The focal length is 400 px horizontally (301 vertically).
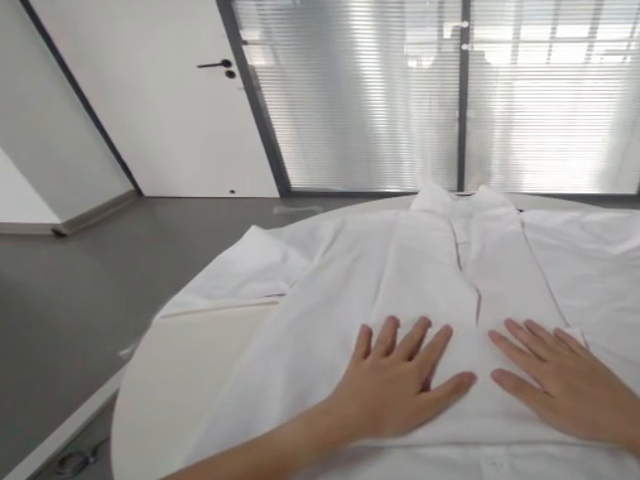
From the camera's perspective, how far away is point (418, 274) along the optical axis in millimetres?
532

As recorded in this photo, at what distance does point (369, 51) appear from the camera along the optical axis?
3660mm

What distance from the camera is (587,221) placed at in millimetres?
581

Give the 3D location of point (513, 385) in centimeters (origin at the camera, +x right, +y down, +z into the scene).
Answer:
(16.7, 17.1, 32.8)

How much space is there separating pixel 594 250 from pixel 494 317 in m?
0.234

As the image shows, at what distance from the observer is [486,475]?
29.4 centimetres

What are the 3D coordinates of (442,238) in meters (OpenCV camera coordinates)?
(0.186, -0.002, 0.598)

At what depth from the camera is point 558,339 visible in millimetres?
378

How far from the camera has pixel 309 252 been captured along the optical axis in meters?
0.631

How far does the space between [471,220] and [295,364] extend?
384 mm

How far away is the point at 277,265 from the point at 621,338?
1.510 feet

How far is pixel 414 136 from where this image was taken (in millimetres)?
5024

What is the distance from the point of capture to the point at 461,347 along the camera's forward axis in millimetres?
396

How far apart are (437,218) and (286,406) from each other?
41.6cm

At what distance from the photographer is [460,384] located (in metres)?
0.347

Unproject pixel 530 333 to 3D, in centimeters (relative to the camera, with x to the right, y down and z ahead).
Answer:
(22.1, 13.5, 39.3)
